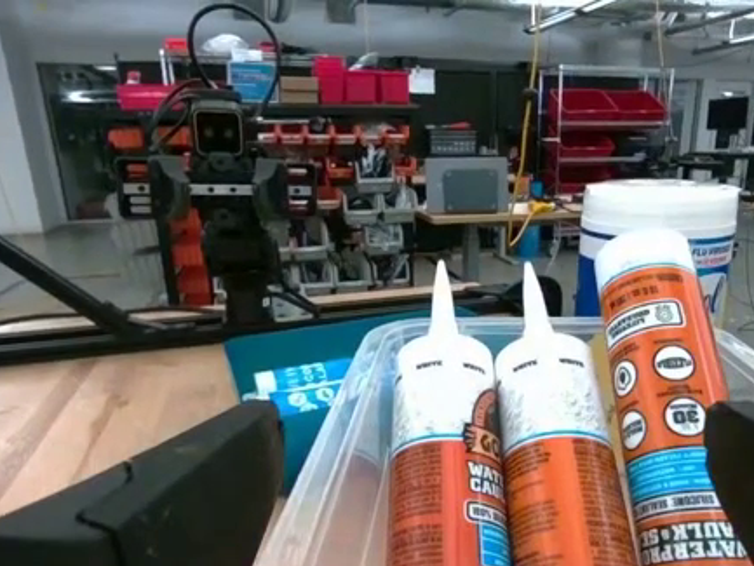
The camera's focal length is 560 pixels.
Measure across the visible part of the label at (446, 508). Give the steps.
Actual span ≈ 4.5 cm
Edge pixels: (390, 508), (505, 508)
Span in the image = 505 - 390 = 115 px
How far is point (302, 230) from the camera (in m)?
2.34
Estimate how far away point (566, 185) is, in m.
4.51
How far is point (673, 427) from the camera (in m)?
0.22
